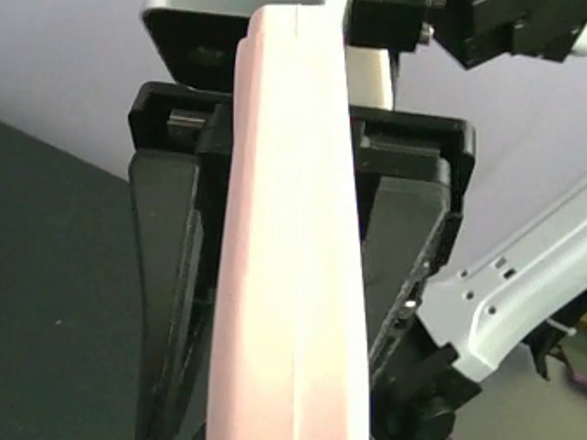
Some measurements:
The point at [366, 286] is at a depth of 17.0 centimeters.
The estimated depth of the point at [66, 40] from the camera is 72.2 centimeters.
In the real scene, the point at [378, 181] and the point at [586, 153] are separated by 63.4 centimeters, point to point.
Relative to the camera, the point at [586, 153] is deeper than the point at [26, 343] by 24.3 centimeters.
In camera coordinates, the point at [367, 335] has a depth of 16.6 centimeters.
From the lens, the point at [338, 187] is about 7.6 centimeters away.
